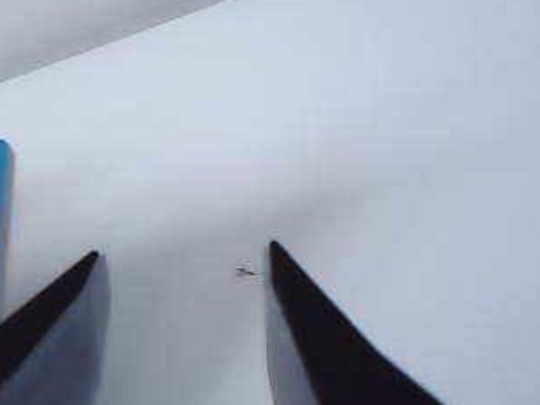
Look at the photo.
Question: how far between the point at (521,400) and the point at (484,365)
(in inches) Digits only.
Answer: 0.6

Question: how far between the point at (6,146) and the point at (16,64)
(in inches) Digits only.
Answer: 12.8

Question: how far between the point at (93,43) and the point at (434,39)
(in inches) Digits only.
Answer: 12.0

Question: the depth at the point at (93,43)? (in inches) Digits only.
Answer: 24.1

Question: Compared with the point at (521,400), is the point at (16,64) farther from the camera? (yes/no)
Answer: yes

